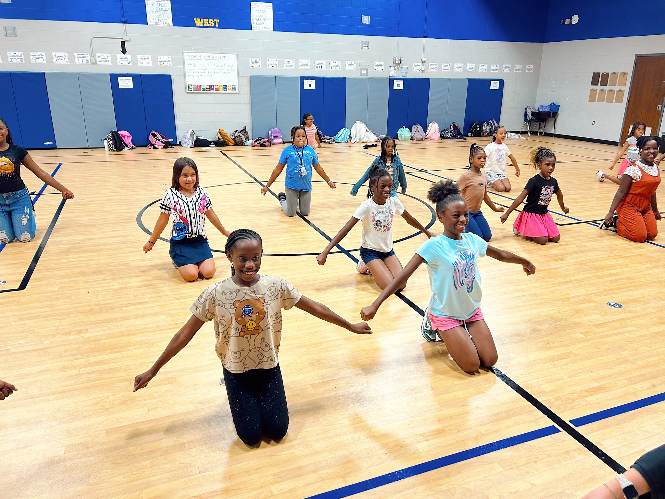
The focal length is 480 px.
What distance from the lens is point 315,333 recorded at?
12.0ft

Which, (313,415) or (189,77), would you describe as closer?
(313,415)

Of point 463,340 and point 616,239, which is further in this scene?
point 616,239

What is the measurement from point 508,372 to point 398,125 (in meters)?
14.3

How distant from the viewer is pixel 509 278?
186 inches

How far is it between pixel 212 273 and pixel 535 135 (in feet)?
54.4

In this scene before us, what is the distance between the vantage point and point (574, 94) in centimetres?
1642

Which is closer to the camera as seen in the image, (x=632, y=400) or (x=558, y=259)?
(x=632, y=400)

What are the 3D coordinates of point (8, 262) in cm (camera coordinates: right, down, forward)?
(-334, 13, 498)

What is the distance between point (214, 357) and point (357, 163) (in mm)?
8721

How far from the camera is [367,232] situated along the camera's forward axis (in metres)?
4.43

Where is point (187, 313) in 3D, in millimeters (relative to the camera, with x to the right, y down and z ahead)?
(-1175, 521, 3926)

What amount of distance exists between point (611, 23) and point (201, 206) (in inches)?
620

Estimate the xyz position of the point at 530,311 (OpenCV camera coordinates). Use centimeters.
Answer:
(165, 51, 403)

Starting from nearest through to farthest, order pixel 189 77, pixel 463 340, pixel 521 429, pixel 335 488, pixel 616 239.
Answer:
pixel 335 488 → pixel 521 429 → pixel 463 340 → pixel 616 239 → pixel 189 77

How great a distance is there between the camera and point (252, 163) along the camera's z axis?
36.9 ft

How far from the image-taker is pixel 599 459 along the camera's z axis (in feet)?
7.79

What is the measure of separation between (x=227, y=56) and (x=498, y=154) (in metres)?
8.85

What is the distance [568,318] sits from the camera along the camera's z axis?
389 cm

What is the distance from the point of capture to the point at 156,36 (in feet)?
43.0

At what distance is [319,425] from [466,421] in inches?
32.0

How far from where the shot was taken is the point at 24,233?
5.59m

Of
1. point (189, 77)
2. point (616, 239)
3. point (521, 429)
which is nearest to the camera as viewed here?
point (521, 429)
